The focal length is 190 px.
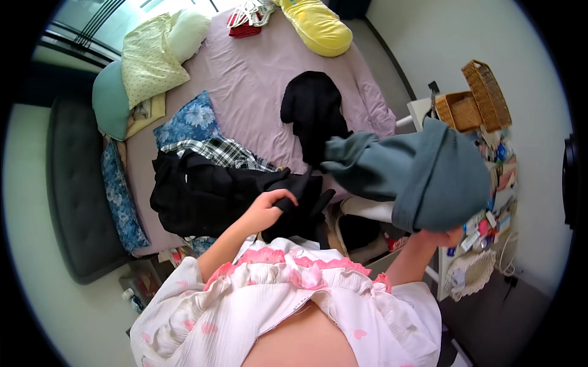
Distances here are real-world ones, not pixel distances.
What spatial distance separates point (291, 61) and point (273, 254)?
37.26 inches

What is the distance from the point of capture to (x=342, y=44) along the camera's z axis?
73.1cm

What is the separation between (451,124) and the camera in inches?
19.28

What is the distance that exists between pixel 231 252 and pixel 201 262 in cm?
7.1

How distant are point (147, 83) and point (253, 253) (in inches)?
40.25

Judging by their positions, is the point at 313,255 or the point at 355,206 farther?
the point at 355,206

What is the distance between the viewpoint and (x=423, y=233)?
0.818 ft

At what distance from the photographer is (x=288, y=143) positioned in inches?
34.97

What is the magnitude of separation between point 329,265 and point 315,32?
0.962m

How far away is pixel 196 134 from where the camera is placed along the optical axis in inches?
31.39

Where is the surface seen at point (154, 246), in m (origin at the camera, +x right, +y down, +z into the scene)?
(-0.892, 0.422, 0.944)

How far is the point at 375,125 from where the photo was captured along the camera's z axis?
846 millimetres

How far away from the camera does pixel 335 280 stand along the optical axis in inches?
9.74

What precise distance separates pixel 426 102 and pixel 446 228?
61.2cm

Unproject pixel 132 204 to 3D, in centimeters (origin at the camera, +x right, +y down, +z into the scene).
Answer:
(-104.6, 14.8, 90.9)

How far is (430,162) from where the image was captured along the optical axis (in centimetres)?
20.6

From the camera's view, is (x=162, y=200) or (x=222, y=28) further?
(x=222, y=28)

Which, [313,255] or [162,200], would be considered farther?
[162,200]

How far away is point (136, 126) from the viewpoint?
851mm

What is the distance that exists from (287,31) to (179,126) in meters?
0.791

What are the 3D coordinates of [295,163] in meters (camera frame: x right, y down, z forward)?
(0.025, -0.087, 0.894)

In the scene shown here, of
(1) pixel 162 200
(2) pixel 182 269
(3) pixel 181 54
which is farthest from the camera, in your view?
(3) pixel 181 54

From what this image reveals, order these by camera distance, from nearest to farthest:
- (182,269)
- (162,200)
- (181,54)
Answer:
(182,269), (162,200), (181,54)
